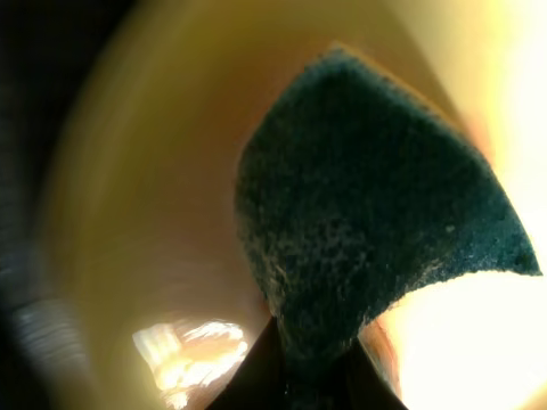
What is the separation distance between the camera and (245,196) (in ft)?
0.293

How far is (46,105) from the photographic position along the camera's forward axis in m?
0.081

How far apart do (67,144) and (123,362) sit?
6.4cm

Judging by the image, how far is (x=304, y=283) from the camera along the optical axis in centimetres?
7.9

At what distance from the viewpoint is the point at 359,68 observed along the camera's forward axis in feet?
0.281

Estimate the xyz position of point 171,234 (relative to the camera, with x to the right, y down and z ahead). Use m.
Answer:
(-0.027, 0.008, 0.102)

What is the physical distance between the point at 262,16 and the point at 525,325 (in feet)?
0.443

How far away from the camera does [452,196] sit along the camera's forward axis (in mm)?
82

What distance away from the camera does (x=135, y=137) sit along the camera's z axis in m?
0.092

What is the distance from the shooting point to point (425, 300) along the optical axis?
11.4 cm

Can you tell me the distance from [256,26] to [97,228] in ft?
0.209

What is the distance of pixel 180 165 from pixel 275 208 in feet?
0.094

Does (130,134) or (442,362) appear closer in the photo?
(130,134)

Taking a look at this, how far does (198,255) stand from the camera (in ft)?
0.337

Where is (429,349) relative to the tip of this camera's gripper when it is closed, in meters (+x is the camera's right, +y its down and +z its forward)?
(0.045, 0.015, 0.025)

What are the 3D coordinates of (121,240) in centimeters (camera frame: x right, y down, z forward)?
(-4.0, 0.9, 10.1)

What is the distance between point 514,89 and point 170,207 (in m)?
0.103

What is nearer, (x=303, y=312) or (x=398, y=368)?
(x=303, y=312)

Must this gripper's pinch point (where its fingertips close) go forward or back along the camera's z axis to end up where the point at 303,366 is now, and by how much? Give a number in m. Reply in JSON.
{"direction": "back", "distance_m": 0.022}

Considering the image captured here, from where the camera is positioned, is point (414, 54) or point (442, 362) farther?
point (442, 362)

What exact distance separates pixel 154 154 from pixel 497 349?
5.19 inches

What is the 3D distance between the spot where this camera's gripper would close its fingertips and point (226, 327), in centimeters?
2.4

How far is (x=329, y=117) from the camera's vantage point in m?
0.082

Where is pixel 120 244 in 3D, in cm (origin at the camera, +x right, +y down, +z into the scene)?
(-4.0, 1.0, 10.1)

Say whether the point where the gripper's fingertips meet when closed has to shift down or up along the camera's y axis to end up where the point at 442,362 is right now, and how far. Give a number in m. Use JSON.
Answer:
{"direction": "down", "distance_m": 0.021}
